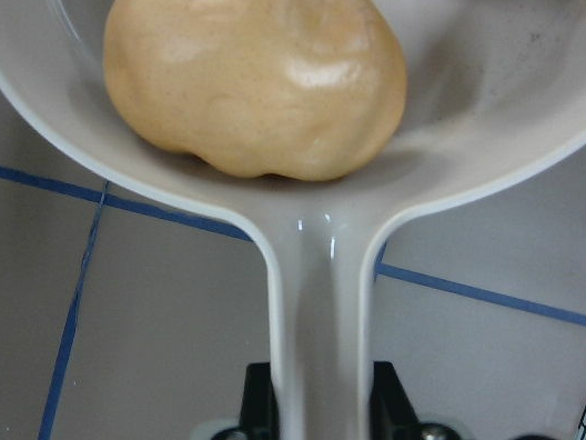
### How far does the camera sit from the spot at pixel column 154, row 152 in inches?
~8.0 in

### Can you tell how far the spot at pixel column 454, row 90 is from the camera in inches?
~8.8 in

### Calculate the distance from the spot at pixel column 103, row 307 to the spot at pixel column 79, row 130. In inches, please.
~11.7 in

